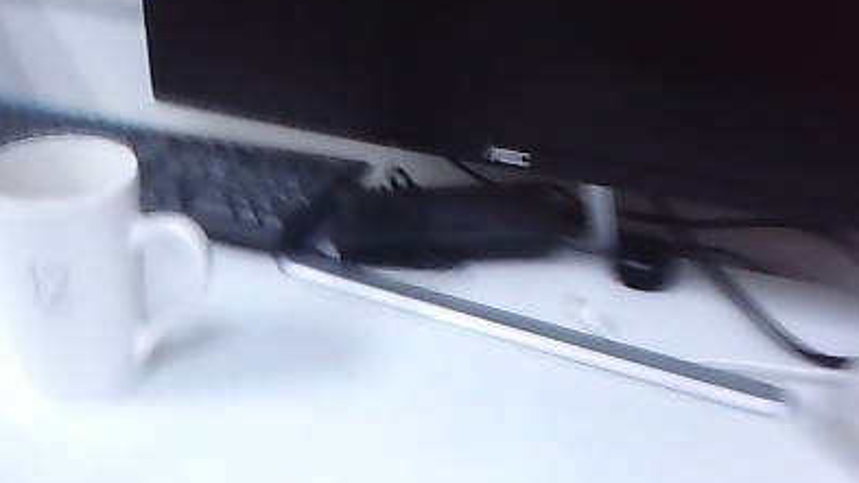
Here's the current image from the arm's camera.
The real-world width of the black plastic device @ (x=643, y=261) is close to 37 mm.
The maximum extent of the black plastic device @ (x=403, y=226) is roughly 169 mm.
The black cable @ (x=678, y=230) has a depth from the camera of 678 mm.
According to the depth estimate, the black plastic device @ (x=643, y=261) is 635 mm from the camera.
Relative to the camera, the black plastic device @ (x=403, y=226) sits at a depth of 657 mm.
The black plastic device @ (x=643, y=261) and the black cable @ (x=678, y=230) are 62 mm apart.
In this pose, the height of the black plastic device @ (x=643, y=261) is 20 mm.
